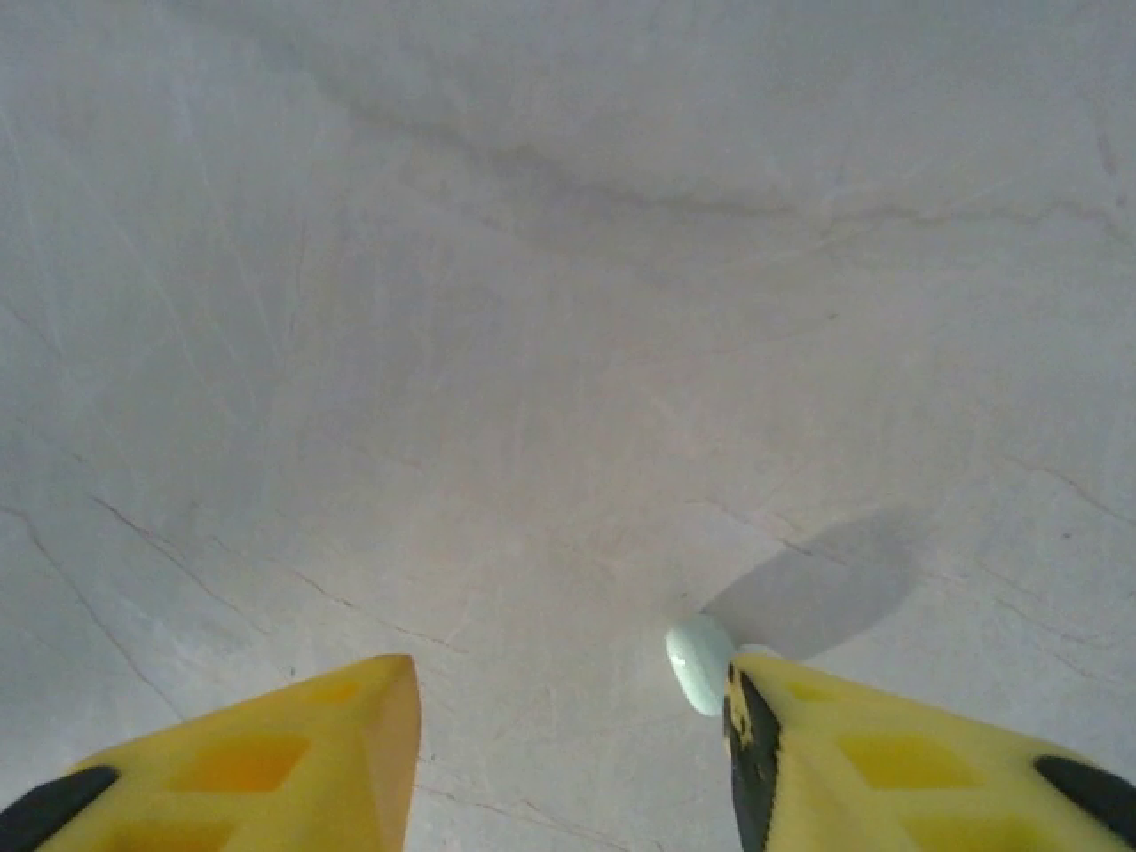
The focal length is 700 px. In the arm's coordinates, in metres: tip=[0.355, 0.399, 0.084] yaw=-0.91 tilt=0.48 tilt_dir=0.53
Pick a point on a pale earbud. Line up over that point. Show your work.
Pale earbud: at (698, 661)
Where the gripper would land: (550, 590)
Error right in the picture ~ 0.032 m
Error up in the picture ~ -0.016 m
Picture right, in the arm's axes = (cos(yaw), sin(yaw)) = (cos(-0.91), sin(-0.91)) = (0.614, -0.790)
Picture up, in the arm's axes = (-sin(yaw), cos(yaw)) = (0.790, 0.614)
Move = error right * picture right + error up * picture up = 0.032 * (0.614, -0.790) + (-0.016) * (0.790, 0.614) = (0.007, -0.035) m
New position = tip + move = (0.355, 0.399) + (0.007, -0.035) = (0.362, 0.364) m
Distance to move = sqrt(0.007**2 + (-0.035)**2) = 0.036 m
Lined up before the move (within 0.02 m)? 0.036 >= 0.02, so no
